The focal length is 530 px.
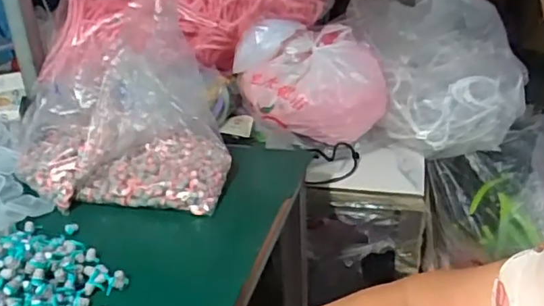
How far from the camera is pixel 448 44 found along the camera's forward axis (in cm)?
98.6

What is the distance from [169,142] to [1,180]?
0.23 m

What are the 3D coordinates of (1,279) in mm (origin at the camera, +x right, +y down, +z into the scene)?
(-245, 115, 495)

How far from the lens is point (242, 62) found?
961 mm

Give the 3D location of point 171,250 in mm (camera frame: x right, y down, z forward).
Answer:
(-162, 159, 870)

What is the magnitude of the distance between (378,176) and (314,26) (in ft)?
1.23

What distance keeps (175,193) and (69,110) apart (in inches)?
7.38

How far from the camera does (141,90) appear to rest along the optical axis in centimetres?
75.3

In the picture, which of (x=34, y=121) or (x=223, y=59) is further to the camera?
(x=223, y=59)

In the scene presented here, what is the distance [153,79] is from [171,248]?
287 mm

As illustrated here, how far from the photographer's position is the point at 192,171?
2.342 feet

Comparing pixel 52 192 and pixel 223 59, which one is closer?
pixel 52 192

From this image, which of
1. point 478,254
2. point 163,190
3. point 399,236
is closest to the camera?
point 163,190

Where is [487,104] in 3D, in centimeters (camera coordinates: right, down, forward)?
(37.5, -8.5, 91.0)

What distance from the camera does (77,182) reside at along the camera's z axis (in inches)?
27.92

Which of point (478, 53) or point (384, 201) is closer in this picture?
point (384, 201)

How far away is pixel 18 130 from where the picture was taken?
0.80 m

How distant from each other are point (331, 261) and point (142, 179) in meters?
0.42

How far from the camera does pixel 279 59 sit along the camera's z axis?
3.003ft

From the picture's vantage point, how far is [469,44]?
95.2 centimetres

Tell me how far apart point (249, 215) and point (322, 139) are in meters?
0.18

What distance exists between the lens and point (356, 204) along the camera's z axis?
881 millimetres

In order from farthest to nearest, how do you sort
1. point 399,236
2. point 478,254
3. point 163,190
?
1. point 478,254
2. point 399,236
3. point 163,190
